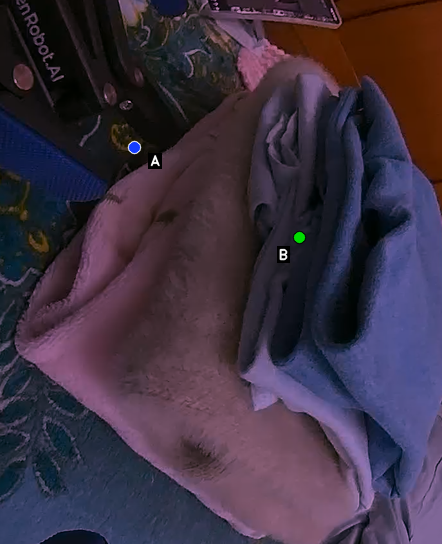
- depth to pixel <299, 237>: 15.2 centimeters
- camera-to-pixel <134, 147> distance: 23.2 centimeters
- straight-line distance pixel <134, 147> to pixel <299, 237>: 13.2 centimeters
